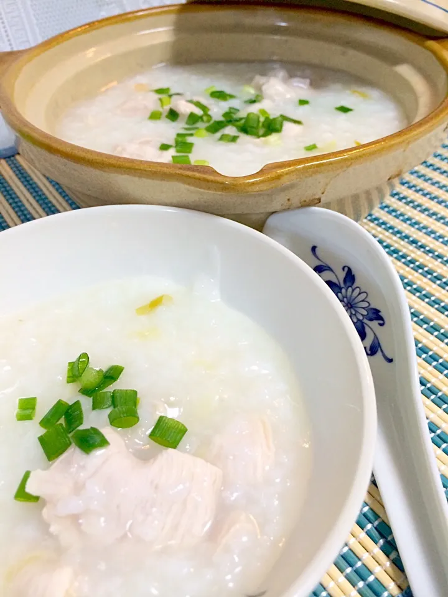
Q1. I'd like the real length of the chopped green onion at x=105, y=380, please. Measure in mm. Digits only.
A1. 13

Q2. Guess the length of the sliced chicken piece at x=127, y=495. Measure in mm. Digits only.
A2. 45

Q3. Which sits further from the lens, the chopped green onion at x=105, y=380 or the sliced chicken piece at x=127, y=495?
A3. chopped green onion

